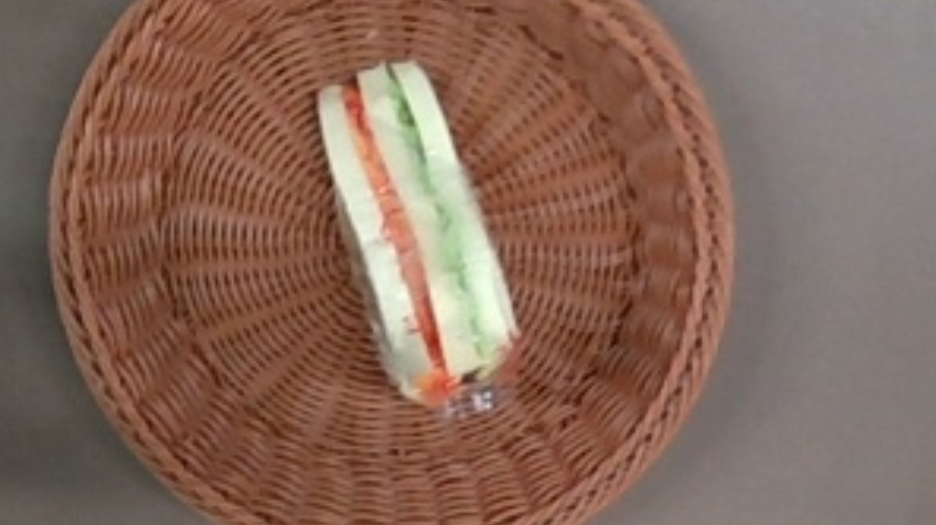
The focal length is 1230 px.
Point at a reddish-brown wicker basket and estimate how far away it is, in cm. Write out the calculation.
Position in the image: (213, 311)
Edges: (52, 232), (728, 232)
Size in the image = 728 - 52 = 676 px
Real size ~ 29.0 cm
Distance = focal length * real size / size in the image = 1230 * 29.0 / 676 = 52.8 cm
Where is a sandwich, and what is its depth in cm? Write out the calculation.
Position in the image: (431, 273)
Edges: (356, 258), (480, 222)
Size in the image = sqrt((480 - 356)**2 + (258 - 222)**2) = 129 px
Real size ~ 5.1 cm
Distance = focal length * real size / size in the image = 1230 * 5.1 / 129 = 48.6 cm
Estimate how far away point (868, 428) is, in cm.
59.3
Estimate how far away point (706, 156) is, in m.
0.500
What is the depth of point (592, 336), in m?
0.570
